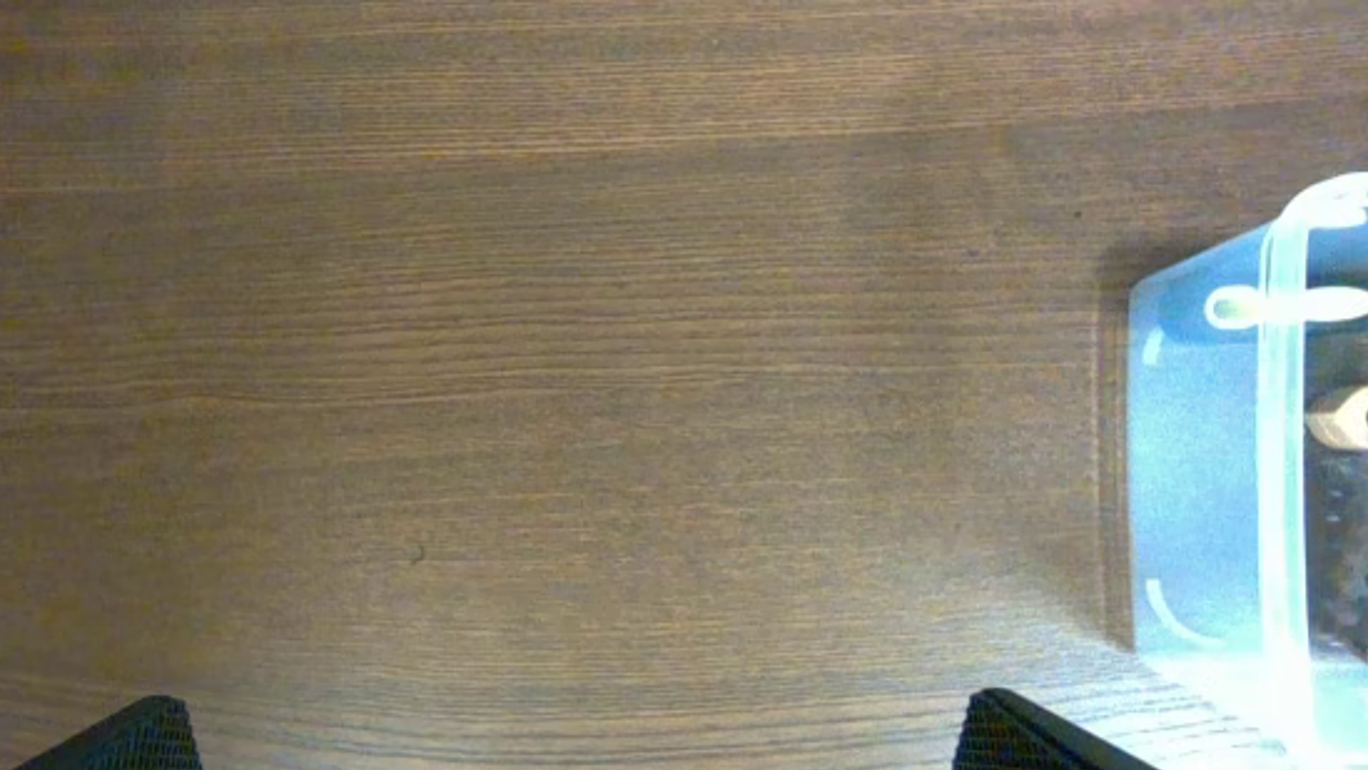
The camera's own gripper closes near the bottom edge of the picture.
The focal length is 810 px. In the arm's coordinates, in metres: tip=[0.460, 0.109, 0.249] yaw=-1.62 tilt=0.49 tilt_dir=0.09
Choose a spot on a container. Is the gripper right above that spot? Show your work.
Container: at (1254, 322)
Where the gripper would land: (626, 545)
Gap right in the picture ~ 0.197 m
Gap up in the picture ~ 0.079 m
Picture right, in the arm's axes = (cos(yaw), sin(yaw)) = (cos(-1.62), sin(-1.62)) = (-0.049, -0.999)
Picture up, in the arm's axes = (-sin(yaw), cos(yaw)) = (0.999, -0.049)
Move = gap right * picture right + gap up * picture up = 0.197 * (-0.049, -0.999) + 0.079 * (0.999, -0.049) = (0.069, -0.201) m
Goal = tip + move = (0.460, 0.109) + (0.069, -0.201) = (0.529, -0.092) m
Distance to move = sqrt(0.069**2 + (-0.201)**2) = 0.213 m
Lined up (within 0.02 m)? 0.213 >= 0.02, so no
